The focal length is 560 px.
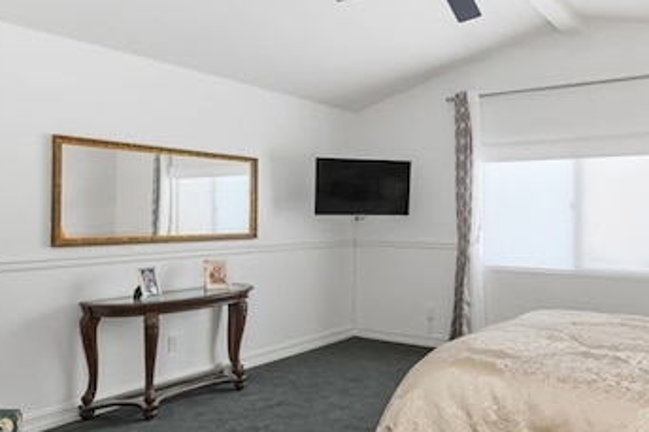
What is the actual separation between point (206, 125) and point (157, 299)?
1.43 metres

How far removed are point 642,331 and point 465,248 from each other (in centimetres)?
249

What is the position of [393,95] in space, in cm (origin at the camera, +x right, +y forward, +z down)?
(72, 557, -124)

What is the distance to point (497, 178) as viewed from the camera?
4986 mm

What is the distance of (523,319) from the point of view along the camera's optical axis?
9.43ft

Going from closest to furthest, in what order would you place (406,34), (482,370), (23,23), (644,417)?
(644,417)
(482,370)
(23,23)
(406,34)

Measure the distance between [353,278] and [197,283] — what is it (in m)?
1.86

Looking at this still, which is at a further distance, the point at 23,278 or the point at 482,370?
the point at 23,278

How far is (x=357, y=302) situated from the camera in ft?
19.5

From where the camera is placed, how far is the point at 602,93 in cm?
429

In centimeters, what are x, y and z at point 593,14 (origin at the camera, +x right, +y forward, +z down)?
(213, 403, -160)

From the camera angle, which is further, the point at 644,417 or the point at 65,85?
the point at 65,85

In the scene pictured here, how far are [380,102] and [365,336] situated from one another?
243 centimetres

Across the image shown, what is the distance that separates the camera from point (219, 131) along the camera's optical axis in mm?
4673

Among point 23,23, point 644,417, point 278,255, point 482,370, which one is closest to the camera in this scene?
point 644,417

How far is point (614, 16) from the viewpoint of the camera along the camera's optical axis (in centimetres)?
399

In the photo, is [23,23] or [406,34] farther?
[406,34]

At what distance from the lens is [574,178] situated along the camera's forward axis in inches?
178

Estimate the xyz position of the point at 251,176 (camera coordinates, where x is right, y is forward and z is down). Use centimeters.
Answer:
(-58, 493, -35)

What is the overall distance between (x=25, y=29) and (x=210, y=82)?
1.30m

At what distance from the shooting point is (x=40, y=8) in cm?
339

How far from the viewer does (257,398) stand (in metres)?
4.08

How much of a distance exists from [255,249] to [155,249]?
2.97 feet
